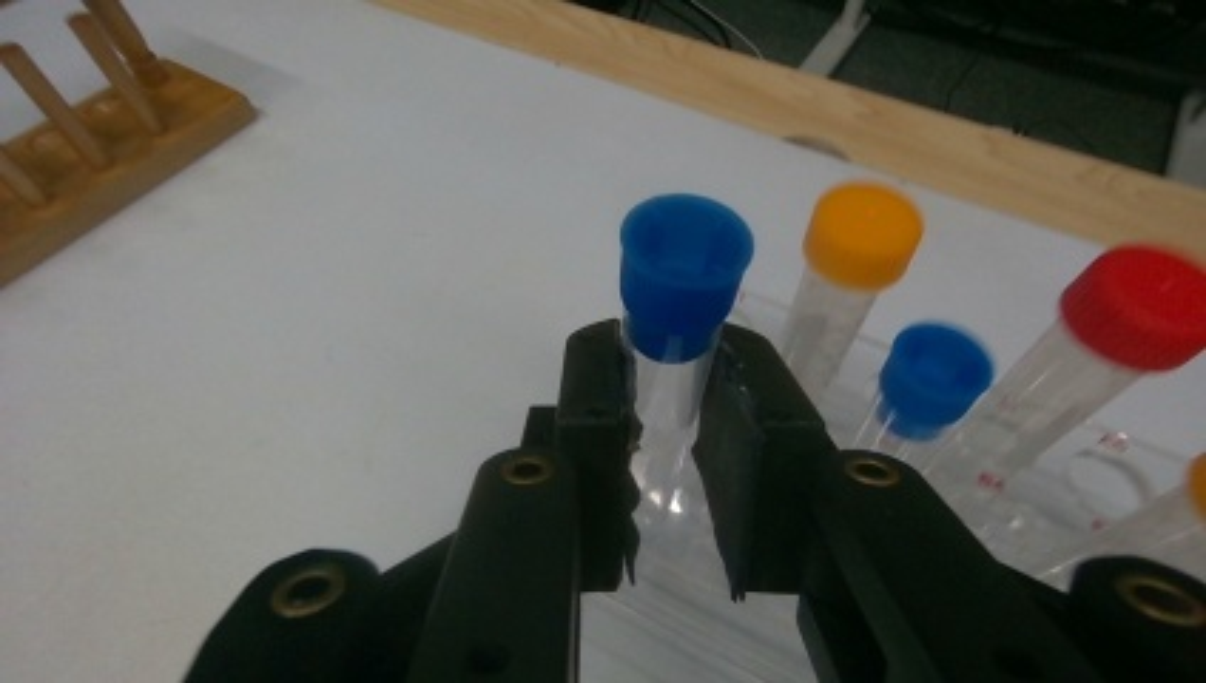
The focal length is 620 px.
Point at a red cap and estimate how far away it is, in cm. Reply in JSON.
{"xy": [1133, 305], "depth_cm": 10.0}
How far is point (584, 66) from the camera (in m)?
0.394
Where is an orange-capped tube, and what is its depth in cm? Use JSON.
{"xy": [866, 226], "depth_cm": 11.9}
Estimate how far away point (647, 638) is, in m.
0.187
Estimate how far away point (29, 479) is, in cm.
21.6
